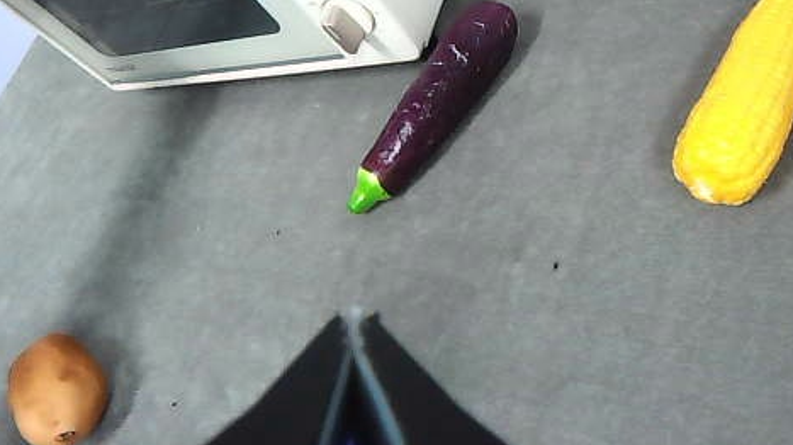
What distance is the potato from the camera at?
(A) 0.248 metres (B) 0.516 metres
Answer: B
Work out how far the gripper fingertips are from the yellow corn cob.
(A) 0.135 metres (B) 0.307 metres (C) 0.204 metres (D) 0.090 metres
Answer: B
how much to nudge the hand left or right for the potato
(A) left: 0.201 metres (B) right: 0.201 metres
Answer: A
